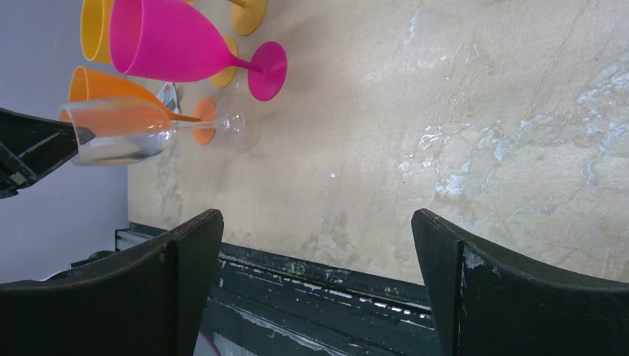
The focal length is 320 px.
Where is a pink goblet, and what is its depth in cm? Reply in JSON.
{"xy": [169, 47], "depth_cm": 28.3}
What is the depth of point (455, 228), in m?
0.115
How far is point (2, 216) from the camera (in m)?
0.592
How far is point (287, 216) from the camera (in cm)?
38.8
